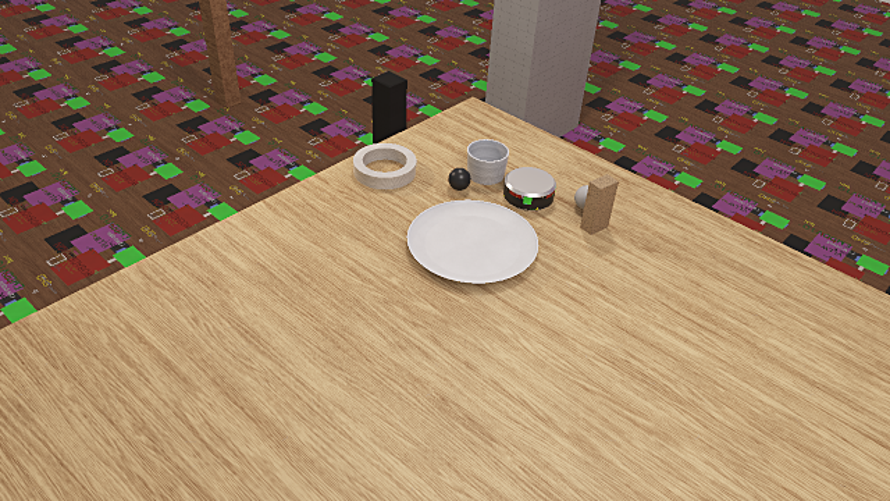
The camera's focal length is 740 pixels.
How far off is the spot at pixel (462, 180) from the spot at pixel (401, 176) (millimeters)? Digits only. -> 102
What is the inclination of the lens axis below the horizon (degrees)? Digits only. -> 40
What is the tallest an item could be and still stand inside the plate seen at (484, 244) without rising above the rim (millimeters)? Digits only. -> 11
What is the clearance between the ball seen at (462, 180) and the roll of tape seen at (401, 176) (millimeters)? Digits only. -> 62
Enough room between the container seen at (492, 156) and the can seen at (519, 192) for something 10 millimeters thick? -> Yes
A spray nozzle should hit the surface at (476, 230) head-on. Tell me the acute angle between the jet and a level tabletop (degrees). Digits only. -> 90
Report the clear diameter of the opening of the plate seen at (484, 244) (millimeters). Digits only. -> 195
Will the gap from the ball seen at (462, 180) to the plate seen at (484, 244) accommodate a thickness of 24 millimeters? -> Yes
